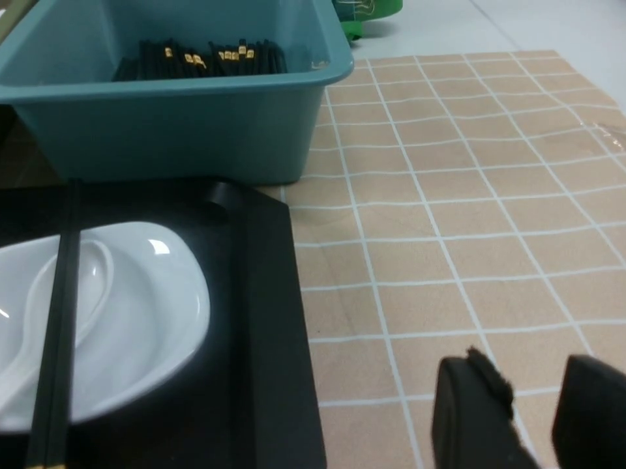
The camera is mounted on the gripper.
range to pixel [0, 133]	44.1 cm.
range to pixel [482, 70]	57.8 cm.
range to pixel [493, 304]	32.1 cm.
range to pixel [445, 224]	37.6 cm.
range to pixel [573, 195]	40.2 cm.
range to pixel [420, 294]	32.7 cm.
